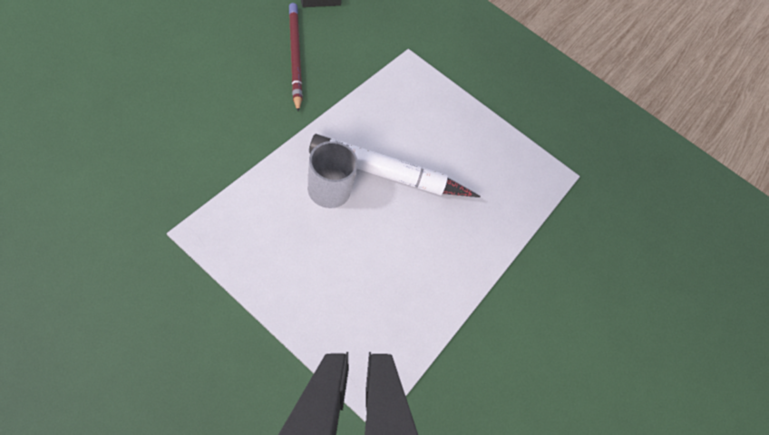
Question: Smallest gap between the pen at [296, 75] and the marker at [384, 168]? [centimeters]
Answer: 3.4 centimetres

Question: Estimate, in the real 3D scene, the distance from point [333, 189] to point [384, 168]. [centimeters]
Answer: 5.6 centimetres

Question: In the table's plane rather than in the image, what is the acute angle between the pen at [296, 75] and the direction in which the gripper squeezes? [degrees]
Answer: 83°

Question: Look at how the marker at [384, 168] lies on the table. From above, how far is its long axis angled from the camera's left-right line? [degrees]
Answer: 15°

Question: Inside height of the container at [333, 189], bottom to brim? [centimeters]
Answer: 3.4 centimetres

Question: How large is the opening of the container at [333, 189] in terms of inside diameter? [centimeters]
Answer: 3.3 centimetres

